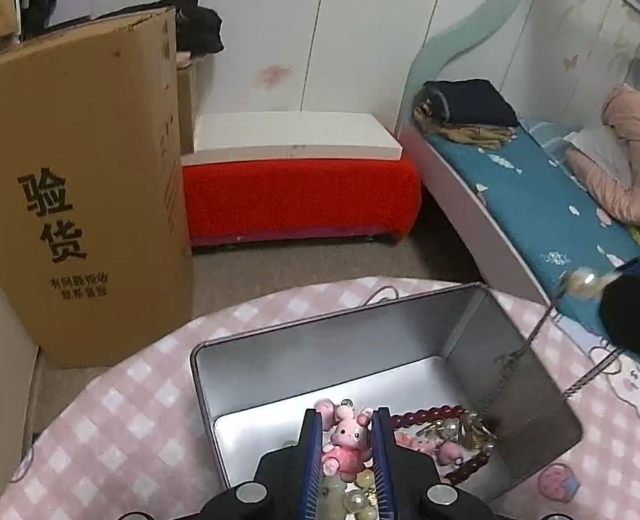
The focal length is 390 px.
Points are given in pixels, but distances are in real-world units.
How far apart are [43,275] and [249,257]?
0.716 m

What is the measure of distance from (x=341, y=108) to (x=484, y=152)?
55.1cm

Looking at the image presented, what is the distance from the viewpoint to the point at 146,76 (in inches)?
21.39

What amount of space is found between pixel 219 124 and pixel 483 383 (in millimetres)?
1232

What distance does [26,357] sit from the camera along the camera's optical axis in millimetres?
797

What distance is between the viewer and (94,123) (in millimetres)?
544

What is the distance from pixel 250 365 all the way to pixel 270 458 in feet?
0.244

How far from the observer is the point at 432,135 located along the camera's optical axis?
1.262m

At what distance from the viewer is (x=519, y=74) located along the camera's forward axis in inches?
53.58

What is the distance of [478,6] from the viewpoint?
45.04 inches

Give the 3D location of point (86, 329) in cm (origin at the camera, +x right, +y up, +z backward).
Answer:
(-60.1, -15.2, -85.1)

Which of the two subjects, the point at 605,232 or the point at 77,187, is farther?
the point at 605,232

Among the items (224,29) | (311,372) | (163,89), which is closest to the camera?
(311,372)

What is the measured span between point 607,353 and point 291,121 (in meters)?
1.223

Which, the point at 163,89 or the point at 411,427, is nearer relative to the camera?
the point at 411,427

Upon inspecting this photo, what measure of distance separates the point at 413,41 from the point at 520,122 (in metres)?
0.643

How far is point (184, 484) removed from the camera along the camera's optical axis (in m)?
0.158

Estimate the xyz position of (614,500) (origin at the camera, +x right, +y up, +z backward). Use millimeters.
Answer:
(187, -145, -156)

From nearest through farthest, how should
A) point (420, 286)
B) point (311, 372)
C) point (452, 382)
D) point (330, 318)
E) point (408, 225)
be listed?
point (330, 318)
point (311, 372)
point (452, 382)
point (420, 286)
point (408, 225)

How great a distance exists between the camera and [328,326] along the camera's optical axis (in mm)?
162

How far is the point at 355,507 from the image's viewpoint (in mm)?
152

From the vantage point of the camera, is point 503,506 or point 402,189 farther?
point 402,189

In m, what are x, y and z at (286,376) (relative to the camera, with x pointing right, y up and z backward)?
(-0.016, -0.056, -0.181)
